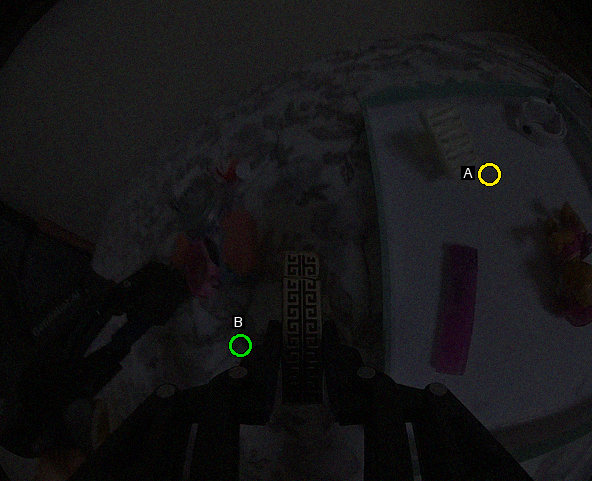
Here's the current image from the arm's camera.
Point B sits 19.3 cm from the camera.
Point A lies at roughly 13.7 cm from the camera.
